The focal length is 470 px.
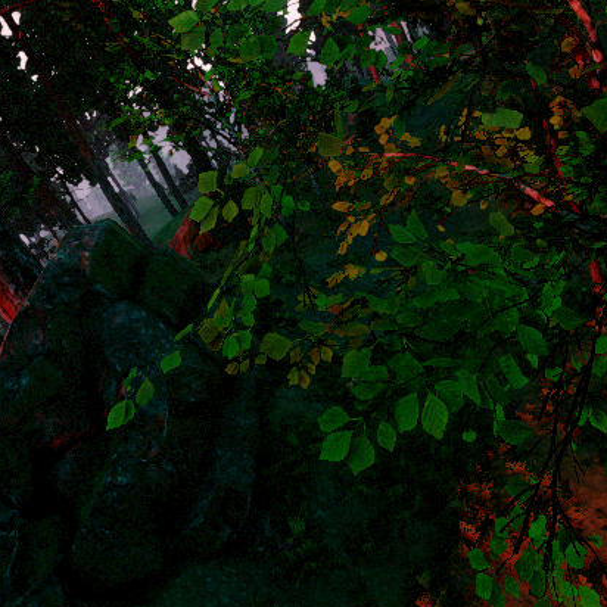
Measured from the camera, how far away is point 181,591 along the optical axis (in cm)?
642

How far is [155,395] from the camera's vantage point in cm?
757

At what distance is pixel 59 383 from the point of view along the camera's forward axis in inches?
309

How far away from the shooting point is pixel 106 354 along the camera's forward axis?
8.28 metres

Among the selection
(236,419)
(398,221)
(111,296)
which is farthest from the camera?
(398,221)

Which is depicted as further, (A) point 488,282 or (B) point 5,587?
(B) point 5,587

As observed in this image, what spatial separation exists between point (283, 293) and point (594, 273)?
24.7ft

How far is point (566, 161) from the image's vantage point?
16.8 ft

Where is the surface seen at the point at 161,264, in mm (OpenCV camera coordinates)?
(-3099, -889, 10370)

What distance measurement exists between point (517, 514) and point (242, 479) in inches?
235

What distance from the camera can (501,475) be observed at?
6.81 metres

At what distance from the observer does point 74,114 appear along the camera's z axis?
41.0 meters

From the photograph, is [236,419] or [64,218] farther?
[64,218]

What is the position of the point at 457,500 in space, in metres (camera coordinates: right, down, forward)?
(2.14, 2.69, 6.67)

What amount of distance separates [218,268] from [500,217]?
20.6 metres

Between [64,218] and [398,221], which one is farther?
[64,218]

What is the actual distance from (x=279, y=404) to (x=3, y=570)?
4.51 metres

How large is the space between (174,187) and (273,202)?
60285 mm

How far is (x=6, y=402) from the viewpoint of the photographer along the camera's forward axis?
7.60m

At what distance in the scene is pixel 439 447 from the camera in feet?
24.6

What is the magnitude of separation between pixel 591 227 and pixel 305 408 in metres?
6.04

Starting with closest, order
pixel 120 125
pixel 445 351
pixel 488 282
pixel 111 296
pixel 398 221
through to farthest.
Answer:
pixel 488 282 < pixel 111 296 < pixel 445 351 < pixel 398 221 < pixel 120 125

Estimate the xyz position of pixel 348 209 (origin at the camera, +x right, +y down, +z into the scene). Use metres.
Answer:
(0.46, -0.95, 4.67)
